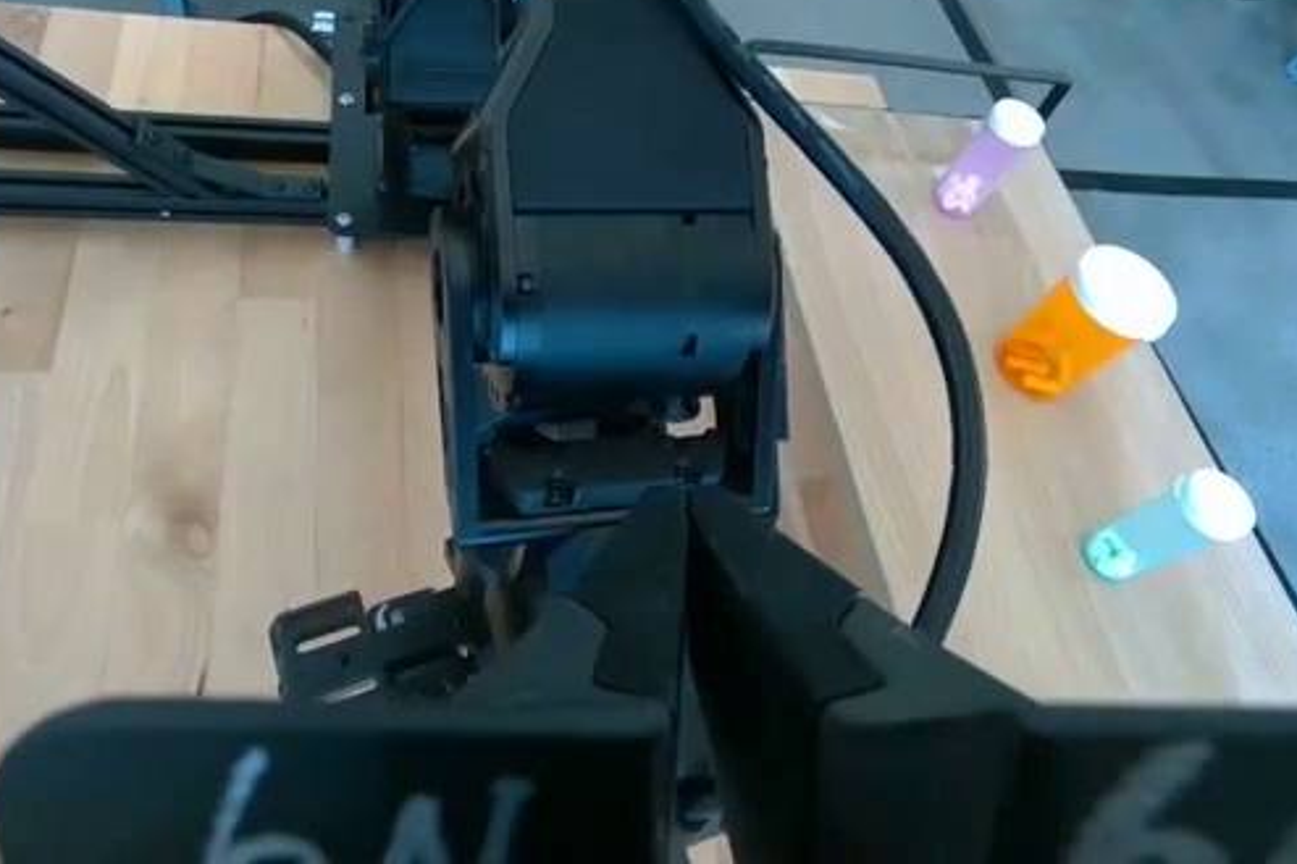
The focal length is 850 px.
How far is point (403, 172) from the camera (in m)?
0.535
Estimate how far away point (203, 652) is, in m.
0.407
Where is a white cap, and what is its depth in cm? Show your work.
Pixel: (1122, 287)
Opposite edges: (1077, 269), (1174, 317)
Apparent span = sqrt((1174 - 1077)^2 + (317 - 269)^2) = 108 px
Physical span ≈ 4.5 cm
Depth = focal length * physical span / apparent span = 850 * 4.5 / 108 = 35.4 cm
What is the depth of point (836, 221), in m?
0.445
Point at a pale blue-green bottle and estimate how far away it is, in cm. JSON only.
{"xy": [1198, 518], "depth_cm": 31.8}
